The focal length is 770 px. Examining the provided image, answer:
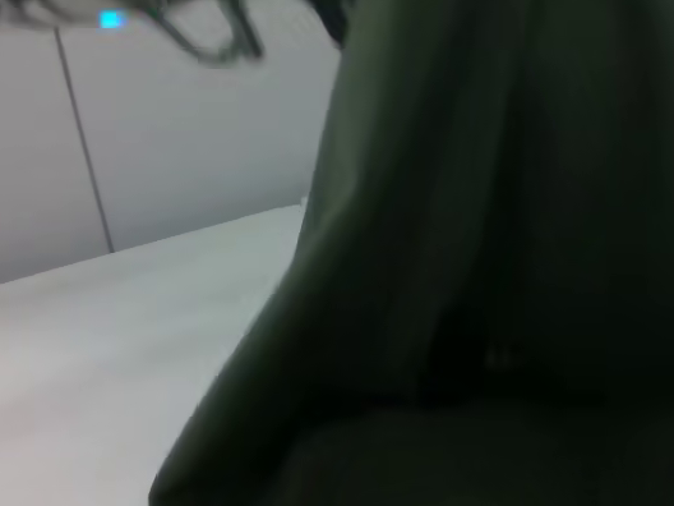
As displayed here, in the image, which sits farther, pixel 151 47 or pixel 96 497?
pixel 151 47

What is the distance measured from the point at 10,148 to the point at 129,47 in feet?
0.529

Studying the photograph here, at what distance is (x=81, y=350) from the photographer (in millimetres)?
558

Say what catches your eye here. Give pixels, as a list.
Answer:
- fabric [527, 286]

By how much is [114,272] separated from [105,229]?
5.82 inches

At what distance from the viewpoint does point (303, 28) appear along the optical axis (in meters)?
0.945

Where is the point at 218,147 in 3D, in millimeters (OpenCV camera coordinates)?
(-138, -123, 919)

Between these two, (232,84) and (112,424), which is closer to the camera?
(112,424)

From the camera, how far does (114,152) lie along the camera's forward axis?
0.858m

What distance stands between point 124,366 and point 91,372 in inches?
0.84

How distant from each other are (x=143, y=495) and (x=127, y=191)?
0.557 meters

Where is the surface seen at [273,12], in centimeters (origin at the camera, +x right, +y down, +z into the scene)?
(-7.3, -28.1, 92.0)

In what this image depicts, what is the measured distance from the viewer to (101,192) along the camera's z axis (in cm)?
86.1

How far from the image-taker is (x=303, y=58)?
95.3 centimetres

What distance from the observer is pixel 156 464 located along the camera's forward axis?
1.286 feet

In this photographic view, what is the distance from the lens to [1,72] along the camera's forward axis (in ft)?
2.575

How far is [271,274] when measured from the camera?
0.665 meters

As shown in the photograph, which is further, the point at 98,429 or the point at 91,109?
the point at 91,109
